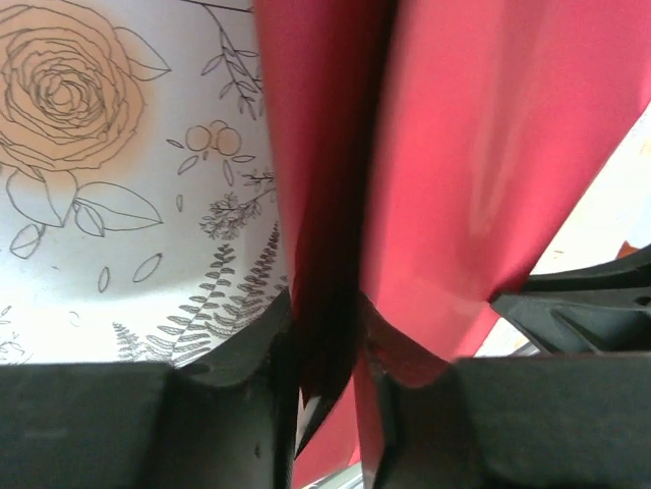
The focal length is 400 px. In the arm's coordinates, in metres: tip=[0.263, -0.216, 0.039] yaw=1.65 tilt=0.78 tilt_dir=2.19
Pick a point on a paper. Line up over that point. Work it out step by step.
Paper: pixel (478, 153)
Going straight down, the gripper lands at: (316, 289)
Error right in the picture: about 0.088 m
Error up in the picture: about 0.038 m
Picture right, in the arm's axes = (cos(yaw), sin(yaw)) = (cos(1.65), sin(1.65)) = (-0.079, 0.997)
Picture up, in the arm's axes = (-sin(yaw), cos(yaw)) = (-0.997, -0.079)
Move = error right * picture right + error up * picture up = 0.088 * (-0.079, 0.997) + 0.038 * (-0.997, -0.079) = (-0.045, 0.085) m
New position = tip + move = (0.263, -0.216) + (-0.045, 0.085) = (0.218, -0.131) m
Distance to move = sqrt((-0.045)^2 + 0.085^2) = 0.096 m
Lined up to begin with (within 0.02 m)? 0.096 >= 0.02, so no
